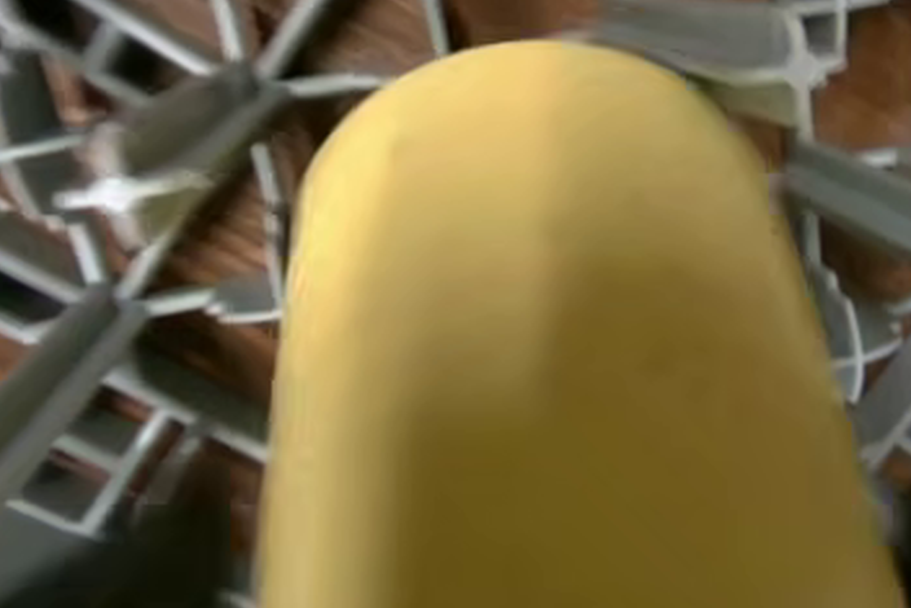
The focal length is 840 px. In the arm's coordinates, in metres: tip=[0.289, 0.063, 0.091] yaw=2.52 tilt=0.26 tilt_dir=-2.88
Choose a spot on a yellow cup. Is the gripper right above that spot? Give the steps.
Yellow cup: pixel (562, 355)
Where the gripper would land: (487, 274)
Error right in the image ~ -0.001 m
Error up in the image ~ 0.026 m (as if seen from straight overhead; perspective puts the point's pixel below the landing spot)
Image right, in the arm's axes = (cos(yaw), sin(yaw)) = (cos(2.52), sin(2.52)) = (-0.813, 0.582)
Image up, in the arm's axes = (-sin(yaw), cos(yaw)) = (-0.582, -0.813)
Move = error right * image right + error up * image up = -0.001 * (-0.813, 0.582) + 0.026 * (-0.582, -0.813) = (-0.014, -0.022) m
Goal = tip + move = (0.289, 0.063) + (-0.014, -0.022) = (0.275, 0.041) m
Length of the move = sqrt((-0.014)**2 + (-0.022)**2) = 0.026 m
Lined up (within 0.02 m)? 0.026 >= 0.02, so no
